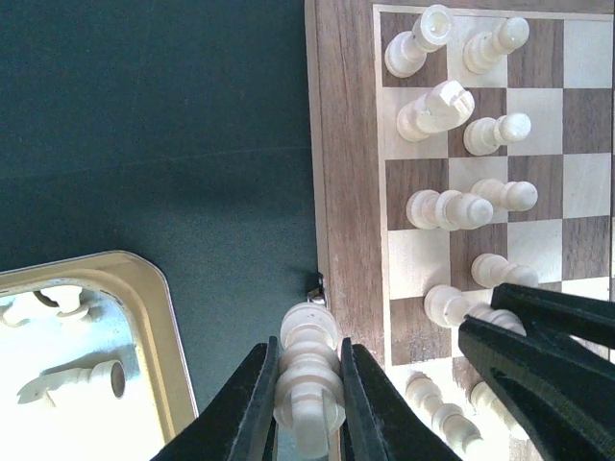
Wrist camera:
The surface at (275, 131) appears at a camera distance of 0.176 m.
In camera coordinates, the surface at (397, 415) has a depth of 0.059 m.
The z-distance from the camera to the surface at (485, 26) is 0.165 m.
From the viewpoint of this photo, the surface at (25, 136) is 0.156 m away.
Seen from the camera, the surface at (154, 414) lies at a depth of 0.121 m.
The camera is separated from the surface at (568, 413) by 0.091 m.
